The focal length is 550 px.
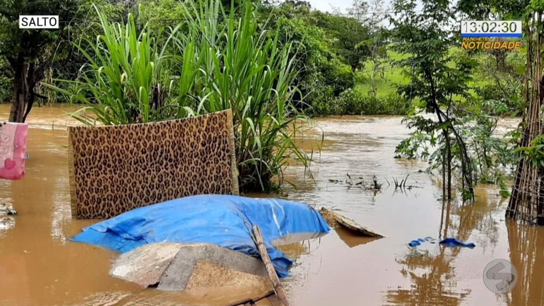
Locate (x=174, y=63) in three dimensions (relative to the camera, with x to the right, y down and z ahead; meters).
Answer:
(-1.20, -1.10, 6.80)

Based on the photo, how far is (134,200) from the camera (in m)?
5.49

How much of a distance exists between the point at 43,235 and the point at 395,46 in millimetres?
4382

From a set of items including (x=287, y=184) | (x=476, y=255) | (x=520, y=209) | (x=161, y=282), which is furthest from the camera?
(x=287, y=184)

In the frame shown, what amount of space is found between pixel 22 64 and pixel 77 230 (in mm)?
4968

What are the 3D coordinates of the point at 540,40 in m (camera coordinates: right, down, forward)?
(2.67, -1.12, 5.48)

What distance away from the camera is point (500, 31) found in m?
5.82

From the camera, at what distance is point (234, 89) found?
6.31 m

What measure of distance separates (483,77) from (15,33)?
27.0 ft

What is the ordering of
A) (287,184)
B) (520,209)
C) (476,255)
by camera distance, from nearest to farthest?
(476,255) → (520,209) → (287,184)

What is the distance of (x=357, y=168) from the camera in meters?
9.49

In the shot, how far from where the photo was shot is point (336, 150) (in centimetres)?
1187

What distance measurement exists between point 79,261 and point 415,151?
601 cm

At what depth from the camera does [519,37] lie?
5691 millimetres

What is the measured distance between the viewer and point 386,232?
18.0 ft

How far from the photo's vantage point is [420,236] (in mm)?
5434

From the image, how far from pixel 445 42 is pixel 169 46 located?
3697mm

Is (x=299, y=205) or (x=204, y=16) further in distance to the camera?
(x=204, y=16)

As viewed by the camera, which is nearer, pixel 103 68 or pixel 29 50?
pixel 103 68

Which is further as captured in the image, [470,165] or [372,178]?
[372,178]

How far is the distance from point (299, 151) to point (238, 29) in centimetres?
163

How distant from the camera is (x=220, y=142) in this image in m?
5.65

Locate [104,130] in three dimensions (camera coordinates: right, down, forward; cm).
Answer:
(-164, -22, 538)
